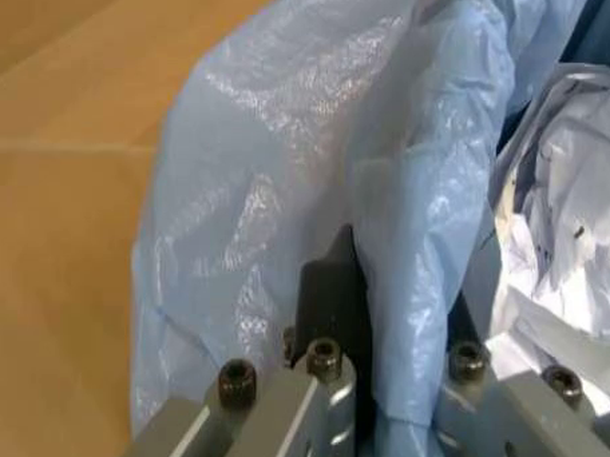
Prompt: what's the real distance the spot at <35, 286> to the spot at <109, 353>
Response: 0.087 meters

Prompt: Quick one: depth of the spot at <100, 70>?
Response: 0.521 meters

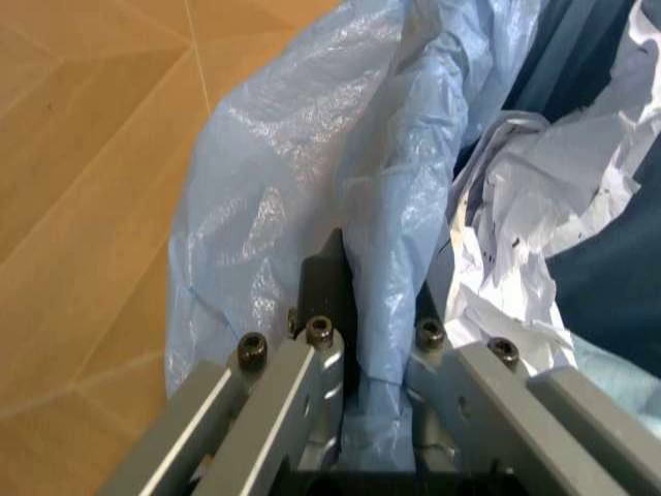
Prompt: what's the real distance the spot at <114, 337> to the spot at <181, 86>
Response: 0.318 meters

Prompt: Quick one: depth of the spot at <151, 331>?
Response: 0.393 meters

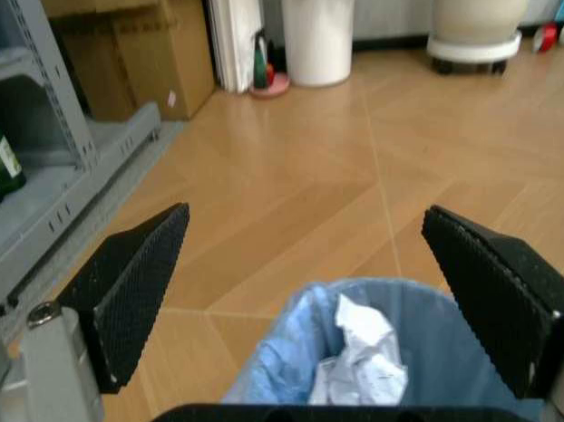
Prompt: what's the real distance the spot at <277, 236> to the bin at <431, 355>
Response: 0.478 meters

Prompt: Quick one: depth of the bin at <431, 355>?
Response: 0.288 meters

